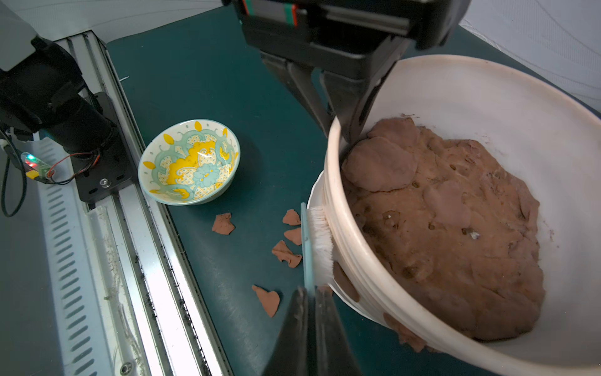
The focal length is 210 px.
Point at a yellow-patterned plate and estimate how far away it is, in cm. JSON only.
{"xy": [191, 158], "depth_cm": 32.8}
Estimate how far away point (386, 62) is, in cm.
10.9
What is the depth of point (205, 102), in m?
0.401
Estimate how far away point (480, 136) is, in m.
0.219
